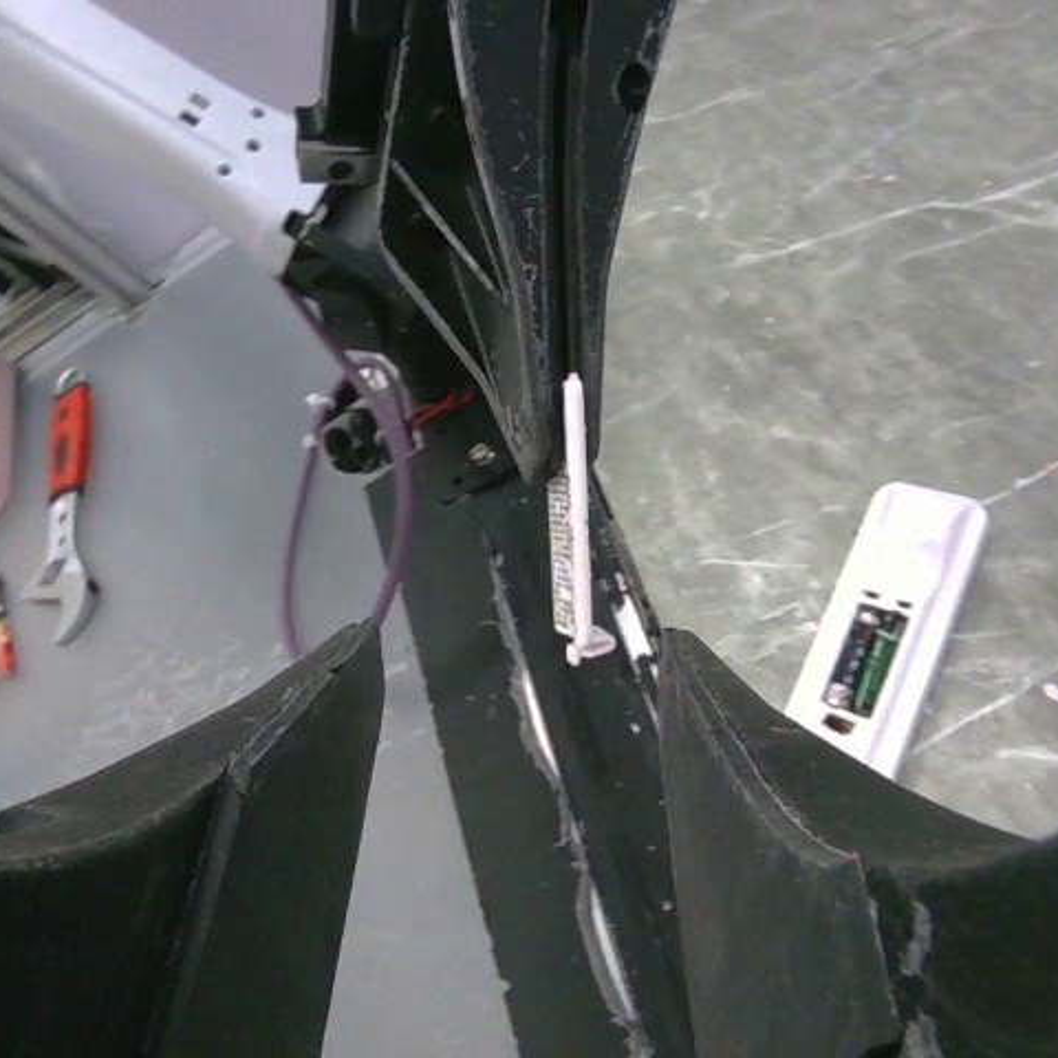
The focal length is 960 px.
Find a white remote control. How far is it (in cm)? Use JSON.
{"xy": [862, 684], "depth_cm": 38.5}
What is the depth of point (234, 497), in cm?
63.1
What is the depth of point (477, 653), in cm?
48.9
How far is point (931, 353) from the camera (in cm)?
45.4
